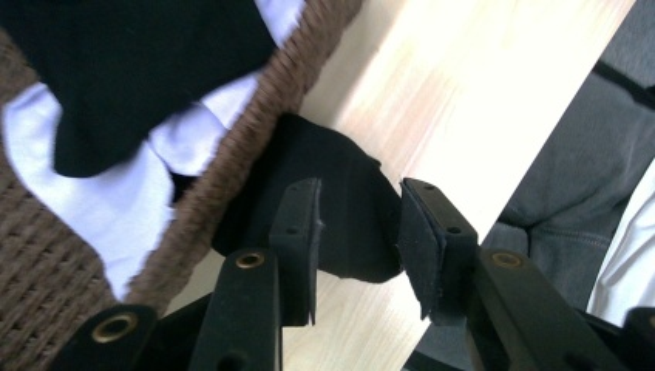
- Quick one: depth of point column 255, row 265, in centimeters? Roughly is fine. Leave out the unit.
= 7
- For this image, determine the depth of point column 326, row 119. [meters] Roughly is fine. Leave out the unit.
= 0.23
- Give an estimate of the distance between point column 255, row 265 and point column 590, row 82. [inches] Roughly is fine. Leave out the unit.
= 18
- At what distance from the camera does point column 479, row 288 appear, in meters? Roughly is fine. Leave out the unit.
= 0.07
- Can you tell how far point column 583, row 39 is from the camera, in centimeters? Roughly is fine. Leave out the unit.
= 26
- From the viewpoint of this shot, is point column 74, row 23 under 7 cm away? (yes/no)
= no
